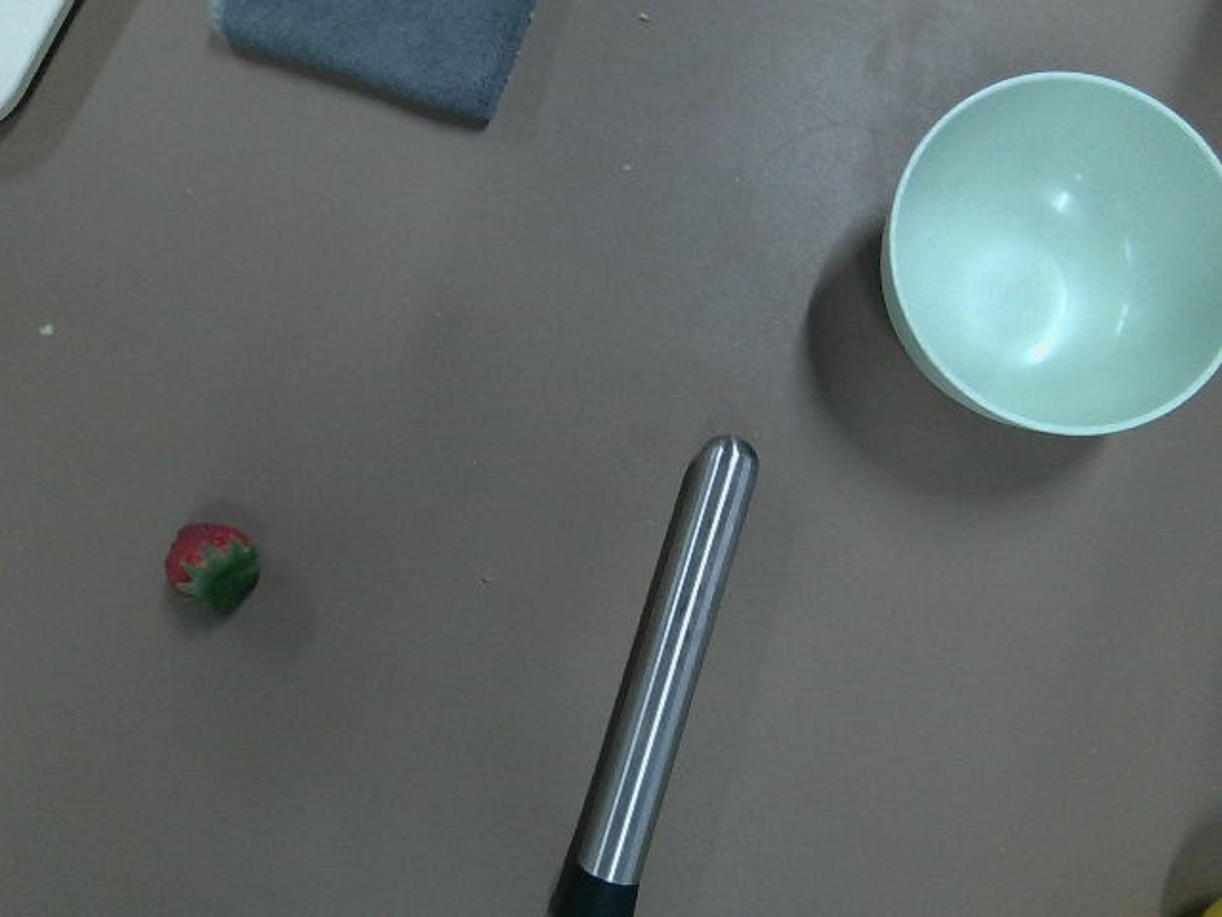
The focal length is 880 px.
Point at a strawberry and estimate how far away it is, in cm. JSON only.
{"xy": [214, 558], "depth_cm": 32.4}
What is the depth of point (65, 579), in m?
0.348
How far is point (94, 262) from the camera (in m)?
0.360
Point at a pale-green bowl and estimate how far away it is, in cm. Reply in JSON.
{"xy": [1054, 239], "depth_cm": 36.1}
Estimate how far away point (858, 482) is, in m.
0.362
